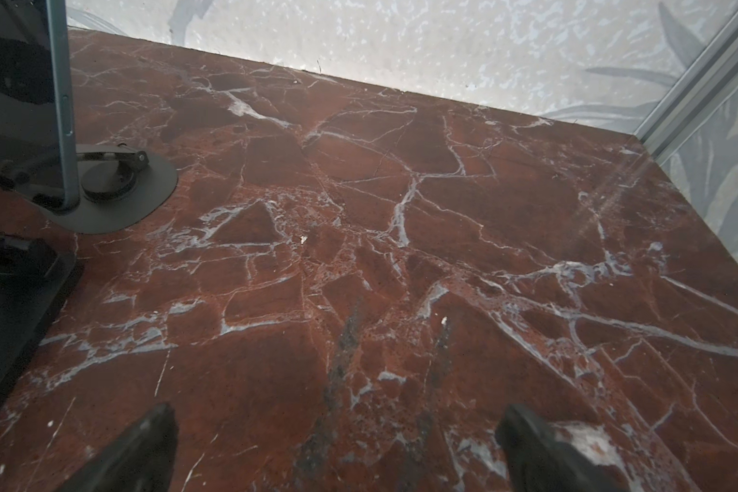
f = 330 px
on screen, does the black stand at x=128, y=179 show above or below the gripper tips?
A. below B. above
B.
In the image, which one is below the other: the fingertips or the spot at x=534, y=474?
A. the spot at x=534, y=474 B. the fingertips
A.
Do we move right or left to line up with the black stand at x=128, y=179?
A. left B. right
A.
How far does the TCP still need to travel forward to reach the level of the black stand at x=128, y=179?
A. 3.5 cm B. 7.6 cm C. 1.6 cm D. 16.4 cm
D.
